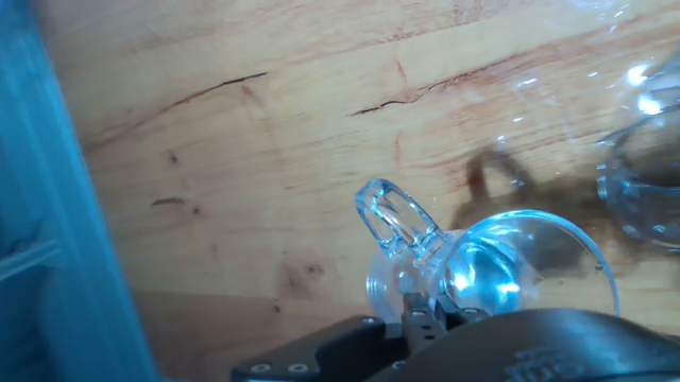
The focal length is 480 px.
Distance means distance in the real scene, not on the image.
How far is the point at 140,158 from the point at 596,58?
1.526 ft

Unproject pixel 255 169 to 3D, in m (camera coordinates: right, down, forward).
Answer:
(-0.095, -0.025, 0.500)

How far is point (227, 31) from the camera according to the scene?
0.466 metres

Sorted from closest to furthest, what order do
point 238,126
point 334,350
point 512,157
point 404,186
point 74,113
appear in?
1. point 334,350
2. point 512,157
3. point 404,186
4. point 238,126
5. point 74,113

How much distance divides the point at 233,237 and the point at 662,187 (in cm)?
40.9

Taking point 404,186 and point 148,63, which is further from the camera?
point 148,63

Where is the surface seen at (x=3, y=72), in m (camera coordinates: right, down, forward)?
(-0.401, -0.141, 0.561)

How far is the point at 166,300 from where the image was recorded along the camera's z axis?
1.958ft

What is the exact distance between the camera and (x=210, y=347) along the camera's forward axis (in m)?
0.593

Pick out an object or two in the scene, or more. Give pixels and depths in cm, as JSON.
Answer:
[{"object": "smaller tumbler", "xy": [645, 196], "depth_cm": 38.3}]

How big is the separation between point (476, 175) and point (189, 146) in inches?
11.89

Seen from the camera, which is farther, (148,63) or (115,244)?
(115,244)

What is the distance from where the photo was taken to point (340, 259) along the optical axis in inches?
19.52

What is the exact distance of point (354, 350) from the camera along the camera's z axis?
4.86 inches

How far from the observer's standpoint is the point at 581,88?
0.376 metres

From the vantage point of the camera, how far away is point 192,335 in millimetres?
598

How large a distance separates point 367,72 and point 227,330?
1.143 ft

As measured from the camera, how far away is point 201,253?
556mm
